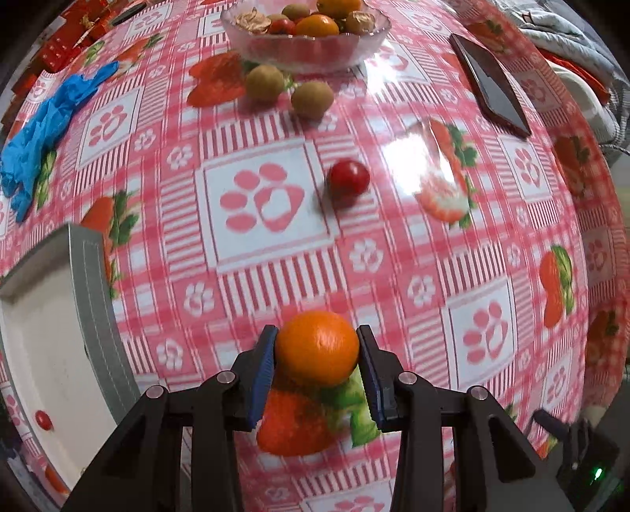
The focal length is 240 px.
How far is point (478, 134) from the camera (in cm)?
15.2
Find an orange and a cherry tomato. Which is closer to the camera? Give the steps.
Orange: at (317, 347), depth ~ 9.5 cm
Cherry tomato: at (349, 179), depth ~ 12.3 cm
Compare the depths: 9.5 < 12.3
Closer to the camera: orange
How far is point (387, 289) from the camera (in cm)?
13.1
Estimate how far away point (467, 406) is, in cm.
6.0
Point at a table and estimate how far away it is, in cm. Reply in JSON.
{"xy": [393, 275], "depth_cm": 13.2}
